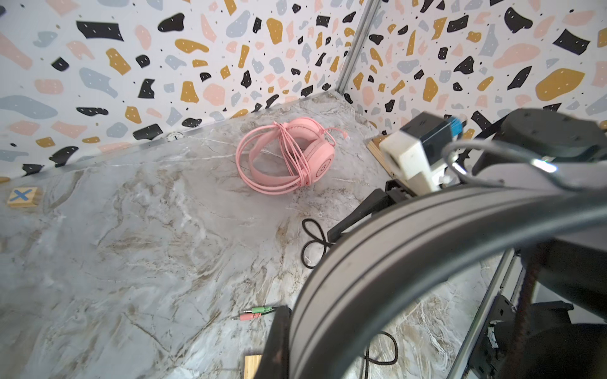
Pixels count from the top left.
Find the depth of point [167, 29]. In cm, please.

Around 38.8 centimeters.

From the camera's point of view, how much farther is the pink headphones seen at [296, 157] than point [71, 347] in cm?

Around 18.4 centimeters.

How distant is point [148, 178] from the pink headphones seen at [296, 157] in cm?

Around 31.0 centimeters.

Which sits in front relative to the camera, point [64, 214] or point [265, 349]?

Point [265, 349].

What's the depth of point [148, 178] in this frame in cm?

Around 44.1 centimeters.

Depth reading at point [227, 227] in cm?

Around 42.9 centimeters.

